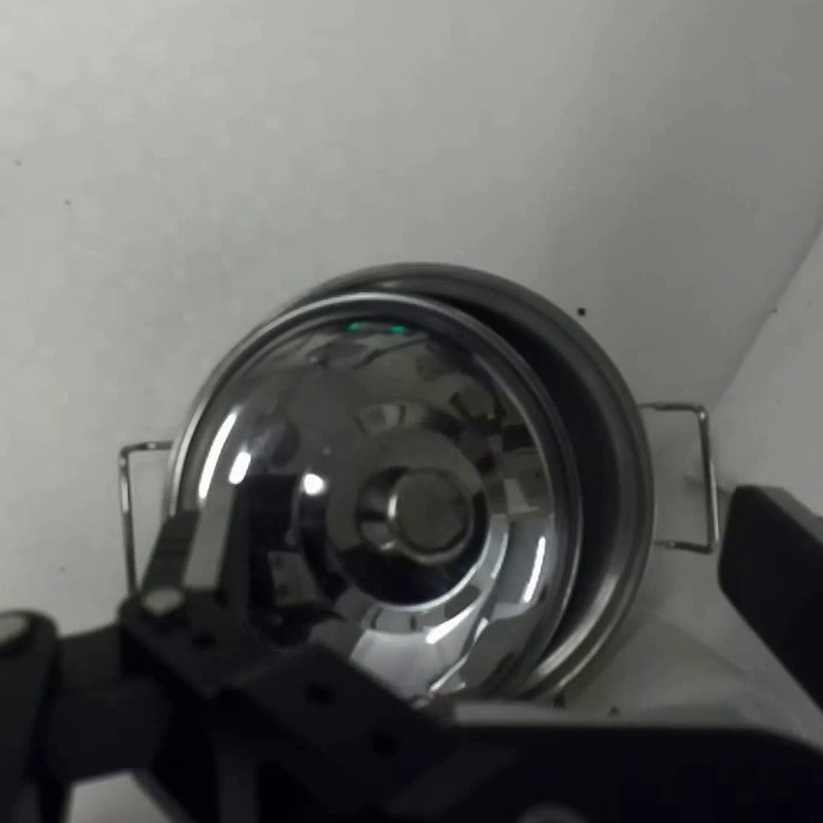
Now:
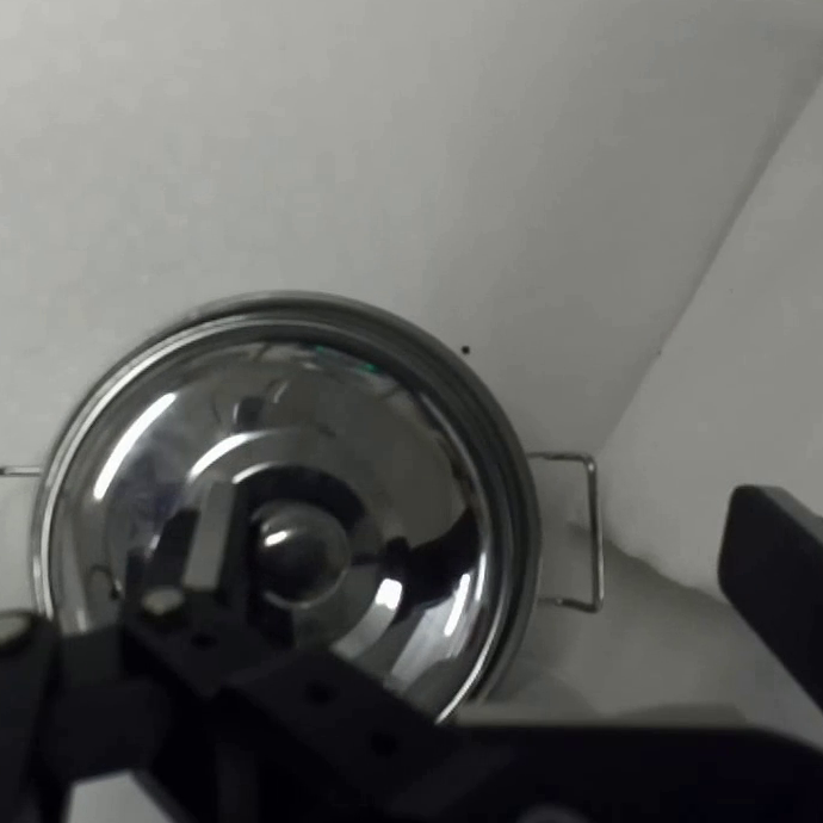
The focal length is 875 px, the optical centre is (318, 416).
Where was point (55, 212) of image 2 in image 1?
[190, 190]
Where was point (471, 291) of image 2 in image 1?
[586, 254]
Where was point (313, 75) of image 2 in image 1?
[430, 47]
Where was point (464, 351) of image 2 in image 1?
[580, 313]
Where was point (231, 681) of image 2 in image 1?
on the gripper
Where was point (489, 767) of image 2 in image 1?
on the gripper
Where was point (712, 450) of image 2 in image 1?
out of view
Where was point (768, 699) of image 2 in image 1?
out of view
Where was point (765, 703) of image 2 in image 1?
out of view
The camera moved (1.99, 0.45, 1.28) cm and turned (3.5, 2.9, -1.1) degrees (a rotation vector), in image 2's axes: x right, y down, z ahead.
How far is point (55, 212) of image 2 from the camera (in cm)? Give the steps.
Match in image 1: (190, 190)
Lens distortion: small
Corrected for the turn = (190, 190) rotated by (-3.5, -2.9, 1.1) degrees = (150, 242)
Parallax in x = 150 - 55 = 95 px
Pixels from centre = 150 - 318 = -168 px
Depth = (focal length * move right - pixels from centre * move ahead) / parallax = (875 * 1.99 - (-168) * 1.28) / 95 = (1741.25 - (-215.04)) / 95 = 1956.29 / 95 = 20.6 cm
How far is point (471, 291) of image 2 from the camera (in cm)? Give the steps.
Match in image 1: (586, 254)
Lens distortion: small
Corrected for the turn = (586, 254) rotated by (-3.5, -2.9, 1.1) degrees = (539, 315)
Parallax in x = 539 - 471 = 68 px
Pixels from centre = 539 - 318 = 221 px
Depth = (focal length * move right - pixels from centre * move ahead) / parallax = (875 * 1.99 - 221 * 1.28) / 68 = (1741.25 - 282.88) / 68 = 1458.37 / 68 = 21.4 cm
